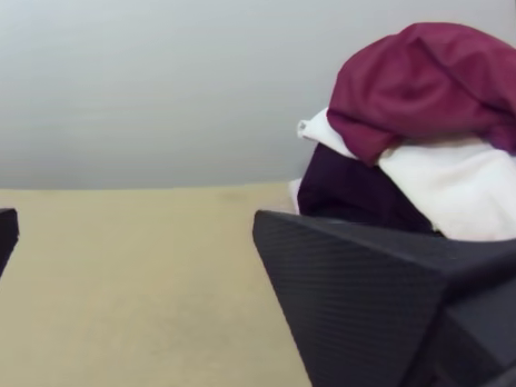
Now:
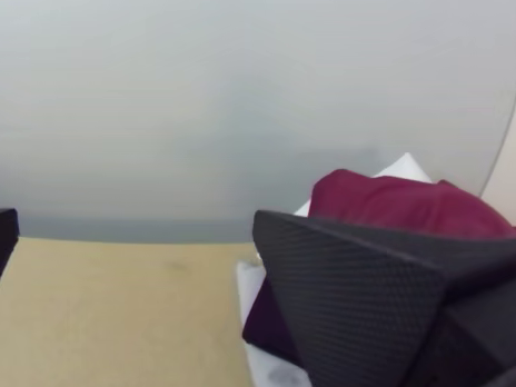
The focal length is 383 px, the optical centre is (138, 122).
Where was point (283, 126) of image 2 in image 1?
[319, 93]
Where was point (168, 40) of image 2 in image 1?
[222, 23]
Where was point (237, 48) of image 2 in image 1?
[274, 26]
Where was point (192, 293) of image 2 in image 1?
[249, 207]
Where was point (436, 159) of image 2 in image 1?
hidden
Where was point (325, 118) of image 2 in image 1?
hidden
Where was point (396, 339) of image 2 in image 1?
on the gripper
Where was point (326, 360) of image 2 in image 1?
on the gripper
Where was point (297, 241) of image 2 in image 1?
on the gripper
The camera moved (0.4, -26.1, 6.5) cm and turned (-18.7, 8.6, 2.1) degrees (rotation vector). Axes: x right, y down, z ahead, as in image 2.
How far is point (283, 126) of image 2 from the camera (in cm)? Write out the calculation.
In image 1: (319, 93)
Lens distortion: too large to triangulate
Estimated depth ≈ 52.4 cm
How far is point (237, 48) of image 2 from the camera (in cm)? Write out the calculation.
In image 1: (274, 26)
Lens distortion: too large to triangulate
Estimated depth ≈ 47.7 cm
